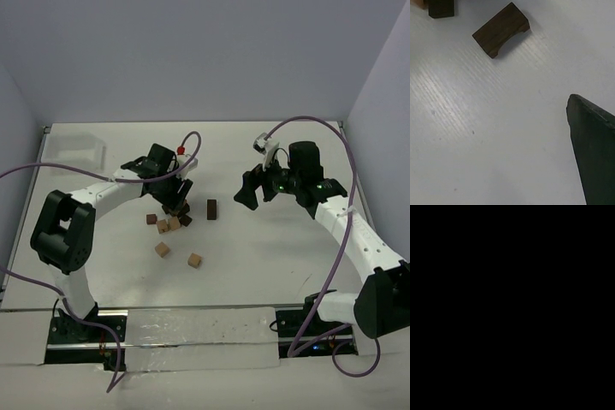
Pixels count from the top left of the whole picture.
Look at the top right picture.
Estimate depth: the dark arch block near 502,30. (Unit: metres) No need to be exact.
about 0.32 metres

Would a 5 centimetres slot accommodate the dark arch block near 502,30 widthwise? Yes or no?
yes

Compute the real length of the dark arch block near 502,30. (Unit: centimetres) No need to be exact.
about 6 centimetres

